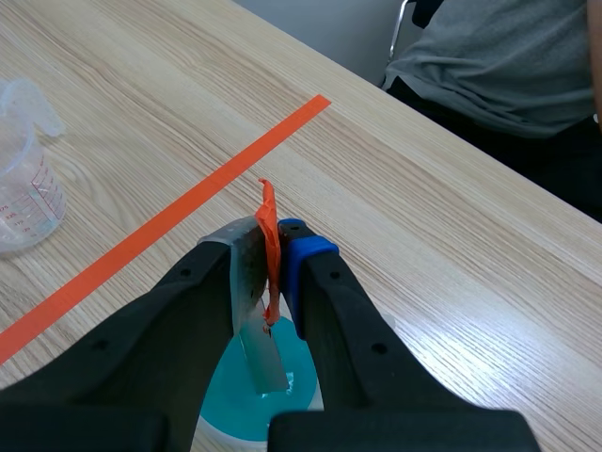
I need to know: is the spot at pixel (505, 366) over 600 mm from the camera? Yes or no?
no
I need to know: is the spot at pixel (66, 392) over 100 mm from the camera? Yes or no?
no
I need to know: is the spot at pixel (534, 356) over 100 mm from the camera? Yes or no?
yes
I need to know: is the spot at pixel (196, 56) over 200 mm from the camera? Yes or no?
yes
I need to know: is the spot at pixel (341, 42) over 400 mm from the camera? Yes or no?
yes
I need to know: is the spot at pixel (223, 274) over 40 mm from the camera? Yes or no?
yes
